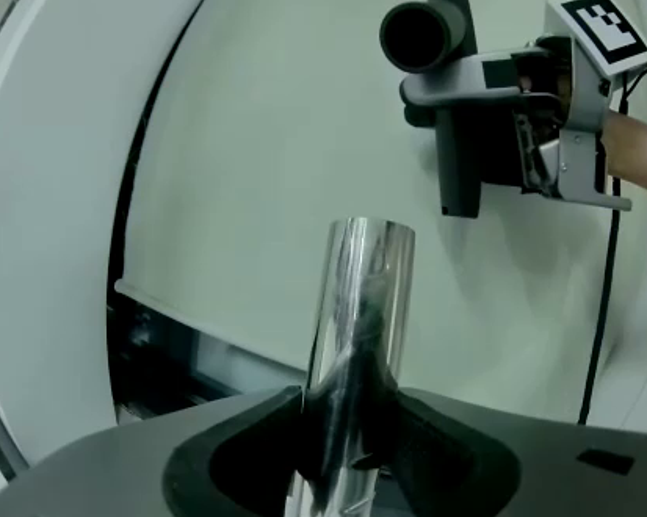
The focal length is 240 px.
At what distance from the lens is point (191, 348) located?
1.846ft

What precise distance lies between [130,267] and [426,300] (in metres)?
0.411

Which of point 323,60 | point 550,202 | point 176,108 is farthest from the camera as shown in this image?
point 176,108

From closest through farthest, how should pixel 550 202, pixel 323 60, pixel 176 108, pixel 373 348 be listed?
1. pixel 373 348
2. pixel 550 202
3. pixel 323 60
4. pixel 176 108

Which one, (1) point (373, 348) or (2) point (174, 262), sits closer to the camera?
(1) point (373, 348)

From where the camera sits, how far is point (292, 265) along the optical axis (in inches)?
9.49

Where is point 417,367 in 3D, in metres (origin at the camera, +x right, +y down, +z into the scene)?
(0.093, 0.109, 0.211)

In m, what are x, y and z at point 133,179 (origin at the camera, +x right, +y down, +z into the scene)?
(-0.284, -0.121, 0.298)

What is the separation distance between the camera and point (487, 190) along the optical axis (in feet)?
0.632

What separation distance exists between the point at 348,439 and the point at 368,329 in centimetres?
4.4

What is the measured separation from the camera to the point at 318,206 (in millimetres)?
233

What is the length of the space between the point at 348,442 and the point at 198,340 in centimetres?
62.4

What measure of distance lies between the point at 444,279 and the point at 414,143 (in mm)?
134

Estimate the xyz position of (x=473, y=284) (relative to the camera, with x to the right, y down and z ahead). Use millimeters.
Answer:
(142, 23, 198)

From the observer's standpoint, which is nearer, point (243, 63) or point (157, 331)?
point (243, 63)

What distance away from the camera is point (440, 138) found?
0.487ft

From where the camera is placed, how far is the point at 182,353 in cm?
56.2

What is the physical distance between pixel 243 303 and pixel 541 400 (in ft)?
1.185

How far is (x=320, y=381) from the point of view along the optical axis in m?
0.080

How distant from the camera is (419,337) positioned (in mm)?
211

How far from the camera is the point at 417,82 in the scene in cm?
13.6

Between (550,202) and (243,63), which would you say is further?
(243,63)

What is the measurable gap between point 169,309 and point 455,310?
347 mm
